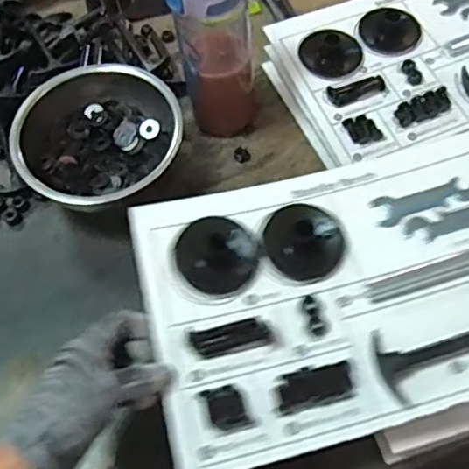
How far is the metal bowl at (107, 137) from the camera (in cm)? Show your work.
Edges: (7, 137), (183, 137)
Real size ≈ 18.8 cm
Apparent size = 183 − 7 = 176 px
Focal length ≈ 610 px
Distance = focal length × real size / apparent size = 610 × 18.8 / 176 = 65.2 cm
